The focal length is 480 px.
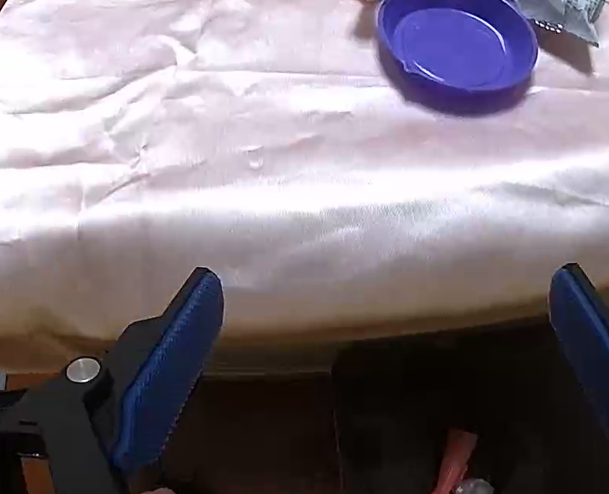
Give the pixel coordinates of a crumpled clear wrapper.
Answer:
[471, 493]

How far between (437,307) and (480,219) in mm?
38

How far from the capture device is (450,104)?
0.194 meters

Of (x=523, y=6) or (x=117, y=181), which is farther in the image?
(x=523, y=6)

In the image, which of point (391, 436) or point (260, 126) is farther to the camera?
point (391, 436)

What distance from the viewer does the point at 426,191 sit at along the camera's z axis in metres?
0.175

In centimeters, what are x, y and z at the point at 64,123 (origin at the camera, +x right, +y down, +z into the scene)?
(-11.1, -4.9, 19.3)

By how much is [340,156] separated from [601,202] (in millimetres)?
112

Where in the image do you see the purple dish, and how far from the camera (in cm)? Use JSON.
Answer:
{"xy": [457, 46], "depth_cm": 20.7}

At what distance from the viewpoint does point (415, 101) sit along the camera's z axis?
0.195 meters

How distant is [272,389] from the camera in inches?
21.21

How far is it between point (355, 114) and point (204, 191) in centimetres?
7.0

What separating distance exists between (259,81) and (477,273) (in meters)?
0.122

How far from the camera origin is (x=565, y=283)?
9.8 centimetres

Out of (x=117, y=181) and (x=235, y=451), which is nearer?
(x=117, y=181)

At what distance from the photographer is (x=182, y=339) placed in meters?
0.098

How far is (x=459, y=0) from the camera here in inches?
8.48

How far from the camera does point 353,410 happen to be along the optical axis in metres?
0.486

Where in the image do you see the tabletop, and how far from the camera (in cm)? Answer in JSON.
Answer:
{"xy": [234, 81], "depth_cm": 20.1}

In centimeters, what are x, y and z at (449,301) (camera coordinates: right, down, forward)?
(5.4, 2.2, 17.6)
